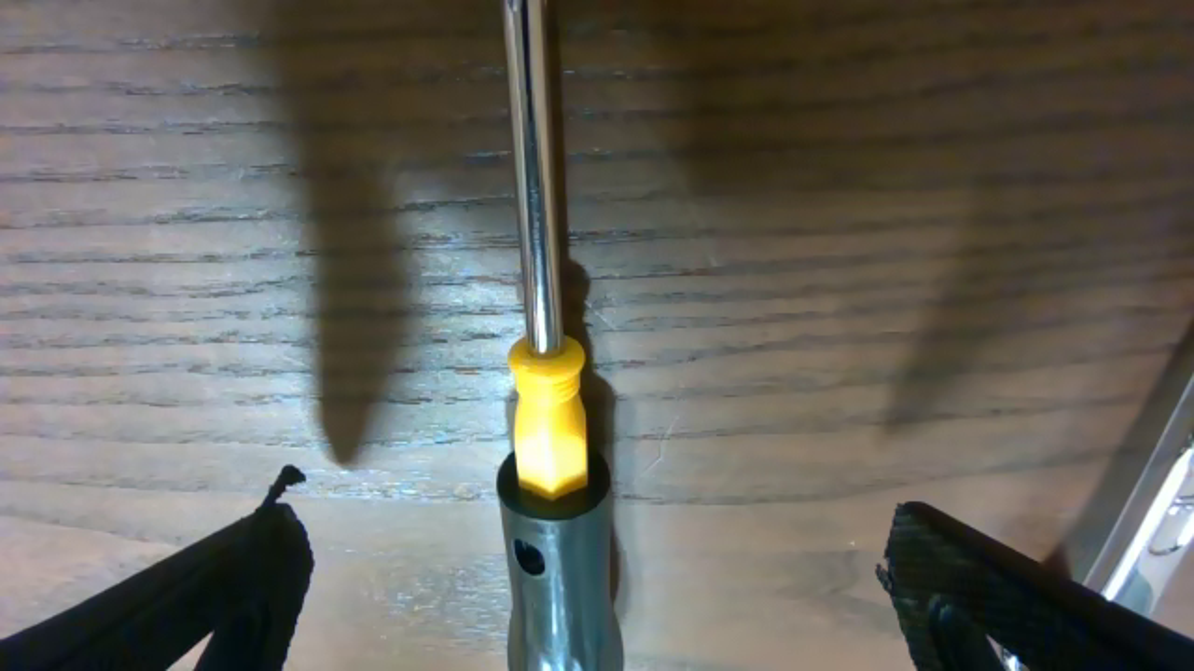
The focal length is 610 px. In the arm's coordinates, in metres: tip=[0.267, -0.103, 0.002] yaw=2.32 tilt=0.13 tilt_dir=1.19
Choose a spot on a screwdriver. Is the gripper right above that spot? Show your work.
Screwdriver: pixel (553, 476)
Going straight down, the gripper lands at: (589, 554)
Offset right in the picture: about -0.005 m
Offset up in the picture: about 0.015 m
Picture right, in the arm's axes = (cos(yaw), sin(yaw)) = (cos(2.32), sin(2.32)) = (-0.681, 0.732)
Picture up, in the arm's axes = (-sin(yaw), cos(yaw)) = (-0.732, -0.681)
Move = offset right * picture right + offset up * picture up = -0.005 * (-0.681, 0.732) + 0.015 * (-0.732, -0.681) = (-0.008, -0.014) m
New position = tip + move = (0.267, -0.103) + (-0.008, -0.014) = (0.259, -0.117) m
Distance to move = sqrt((-0.008)^2 + (-0.014)^2) = 0.016 m
Lined up (within 0.02 m)? 0.016 < 0.02, so yes
